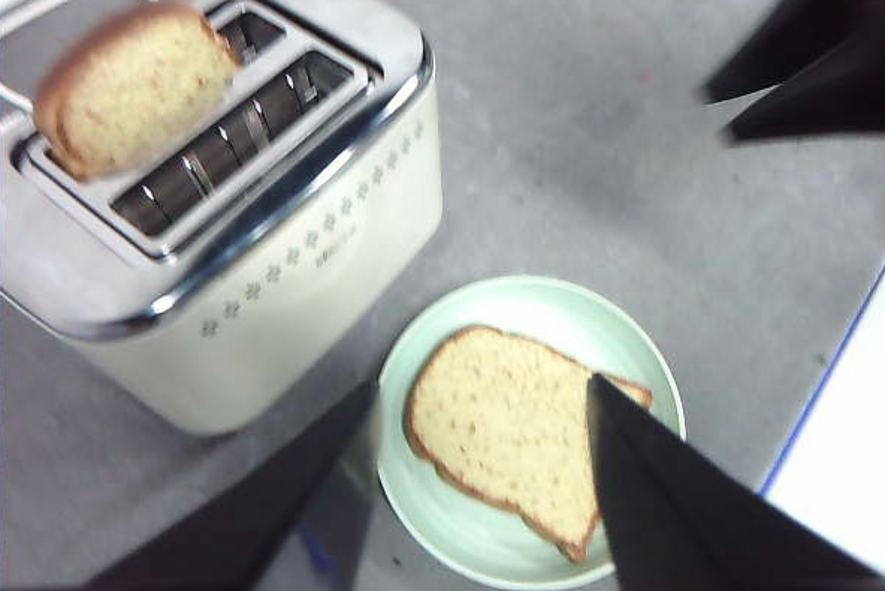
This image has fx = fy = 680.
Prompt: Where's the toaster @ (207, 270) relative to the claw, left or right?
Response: Left

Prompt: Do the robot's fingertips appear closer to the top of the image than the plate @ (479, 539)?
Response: Yes

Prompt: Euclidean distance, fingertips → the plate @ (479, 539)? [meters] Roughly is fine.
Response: 0.33 m

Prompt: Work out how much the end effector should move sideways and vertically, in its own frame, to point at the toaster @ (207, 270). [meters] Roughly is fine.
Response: Left: 0.13 m / down: 0.06 m

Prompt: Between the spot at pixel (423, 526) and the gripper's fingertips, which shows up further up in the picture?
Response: The gripper's fingertips

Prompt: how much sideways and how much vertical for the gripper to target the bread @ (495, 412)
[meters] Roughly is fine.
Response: Right: 0.01 m / down: 0.19 m

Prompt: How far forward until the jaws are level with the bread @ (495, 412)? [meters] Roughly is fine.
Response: 0.26 m

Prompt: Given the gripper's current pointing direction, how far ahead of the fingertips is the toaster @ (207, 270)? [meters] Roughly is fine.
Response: 0.19 m

